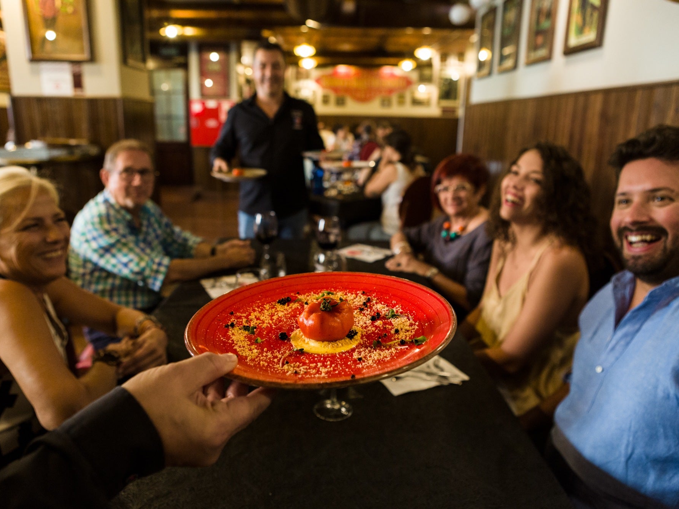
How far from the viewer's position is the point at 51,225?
52.5 inches

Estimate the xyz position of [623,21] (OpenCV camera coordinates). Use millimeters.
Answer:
(1680, -1381, 2776)

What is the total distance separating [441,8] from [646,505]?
26.4 ft

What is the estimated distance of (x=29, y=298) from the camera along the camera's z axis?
1170 millimetres

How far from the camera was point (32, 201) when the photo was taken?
1288mm

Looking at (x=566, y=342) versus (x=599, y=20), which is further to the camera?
(x=599, y=20)

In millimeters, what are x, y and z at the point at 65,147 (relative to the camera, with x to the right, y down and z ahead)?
(-2638, -1026, 4357)

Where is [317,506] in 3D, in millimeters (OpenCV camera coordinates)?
(-39, 452, 824)

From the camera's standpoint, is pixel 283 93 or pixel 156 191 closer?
pixel 283 93

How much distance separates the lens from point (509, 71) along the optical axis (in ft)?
16.1

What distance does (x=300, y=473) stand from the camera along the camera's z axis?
0.90 m

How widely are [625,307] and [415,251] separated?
1.50 meters

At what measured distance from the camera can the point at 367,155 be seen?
7.77 metres

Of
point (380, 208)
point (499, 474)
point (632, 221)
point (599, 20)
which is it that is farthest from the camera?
point (380, 208)

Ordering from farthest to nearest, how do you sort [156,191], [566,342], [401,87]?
1. [401,87]
2. [156,191]
3. [566,342]

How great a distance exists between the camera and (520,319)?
69.5 inches

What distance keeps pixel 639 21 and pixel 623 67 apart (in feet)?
0.88

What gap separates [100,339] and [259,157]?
1762mm

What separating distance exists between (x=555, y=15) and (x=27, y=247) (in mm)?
4105

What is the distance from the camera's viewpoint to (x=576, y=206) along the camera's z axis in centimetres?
188

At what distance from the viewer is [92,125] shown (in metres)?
4.96

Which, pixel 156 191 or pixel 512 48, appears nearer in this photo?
pixel 512 48

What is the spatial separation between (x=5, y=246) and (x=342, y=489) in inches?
43.3
